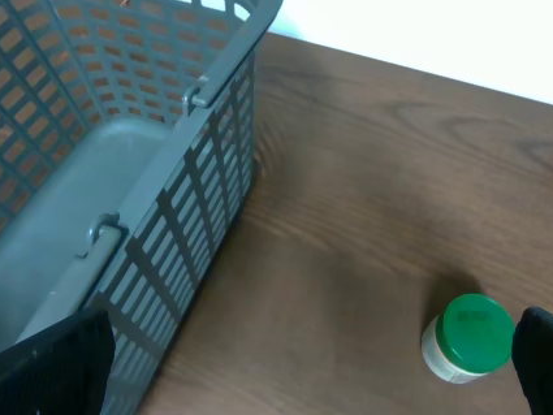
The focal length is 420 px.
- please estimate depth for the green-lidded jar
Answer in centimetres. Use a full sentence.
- The scene depth at the green-lidded jar is 37.2 centimetres.
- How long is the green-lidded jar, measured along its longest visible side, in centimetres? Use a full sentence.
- At full length, the green-lidded jar measures close to 9.1 centimetres.
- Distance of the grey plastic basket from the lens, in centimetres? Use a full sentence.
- The distance from the camera to the grey plastic basket is 46.2 centimetres.
